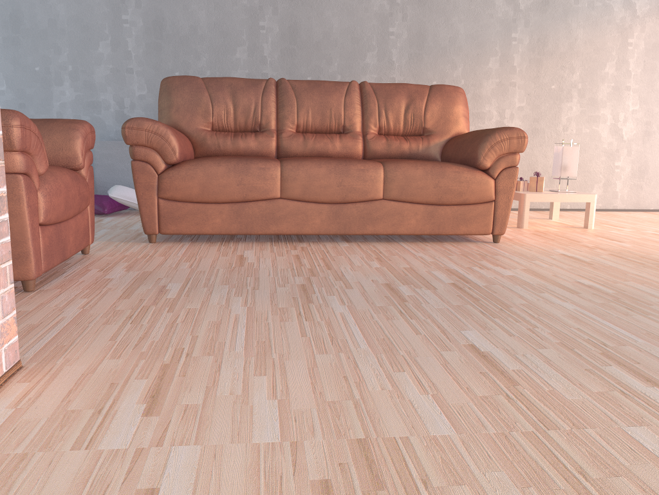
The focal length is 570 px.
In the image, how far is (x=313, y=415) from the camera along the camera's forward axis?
1135 mm

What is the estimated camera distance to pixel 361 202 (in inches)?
123

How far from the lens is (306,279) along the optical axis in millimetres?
2290

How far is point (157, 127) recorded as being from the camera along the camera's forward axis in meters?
2.91

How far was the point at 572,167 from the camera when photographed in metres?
4.05

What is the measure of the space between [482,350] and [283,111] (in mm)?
2534

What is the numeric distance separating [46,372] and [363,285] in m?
1.19

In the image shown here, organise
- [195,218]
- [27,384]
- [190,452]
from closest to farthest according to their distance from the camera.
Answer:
[190,452] < [27,384] < [195,218]

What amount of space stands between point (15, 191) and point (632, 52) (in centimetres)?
500

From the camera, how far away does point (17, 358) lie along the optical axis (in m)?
1.32

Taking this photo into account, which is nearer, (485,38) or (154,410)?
(154,410)

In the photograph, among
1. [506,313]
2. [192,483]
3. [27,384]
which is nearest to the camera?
[192,483]

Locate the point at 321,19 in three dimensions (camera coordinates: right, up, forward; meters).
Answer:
(-0.06, 1.83, 4.58)

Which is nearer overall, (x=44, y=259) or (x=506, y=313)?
(x=506, y=313)

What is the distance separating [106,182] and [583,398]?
158 inches

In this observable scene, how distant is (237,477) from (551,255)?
2.41 meters

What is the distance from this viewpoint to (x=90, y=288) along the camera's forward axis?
2080mm

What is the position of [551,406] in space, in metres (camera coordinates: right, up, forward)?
(0.47, -0.33, 1.20)

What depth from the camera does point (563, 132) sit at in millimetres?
4992

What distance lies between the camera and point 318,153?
3604 mm

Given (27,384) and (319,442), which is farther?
(27,384)

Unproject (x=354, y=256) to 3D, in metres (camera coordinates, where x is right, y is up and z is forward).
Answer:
(0.12, -0.05, 2.78)

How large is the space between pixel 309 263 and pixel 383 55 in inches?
107
